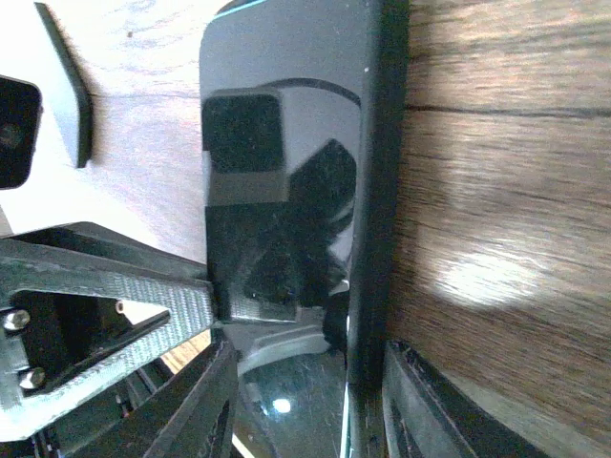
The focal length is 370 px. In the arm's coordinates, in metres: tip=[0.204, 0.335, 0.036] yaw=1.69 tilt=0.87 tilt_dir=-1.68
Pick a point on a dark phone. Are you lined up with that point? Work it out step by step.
Dark phone: at (20, 95)
Where the gripper would land if lowered vertically: (340, 347)
Gap right in the picture ≈ -0.122 m
Gap up in the picture ≈ 0.071 m
Picture right, in the arm's axes = (cos(yaw), sin(yaw)) = (cos(1.69), sin(1.69)) = (-0.119, 0.993)
Picture up, in the arm's axes = (-sin(yaw), cos(yaw)) = (-0.993, -0.119)
Move = gap right × picture right + gap up × picture up = -0.122 × (-0.119, 0.993) + 0.071 × (-0.993, -0.119) = (-0.056, -0.130) m
New position = tip + move = (0.204, 0.335) + (-0.056, -0.130) = (0.148, 0.205) m
Length of the move = √((-0.056)² + (-0.130)²) = 0.142 m
Lined up (within 0.02 m)? 0.142 ≥ 0.02, so no
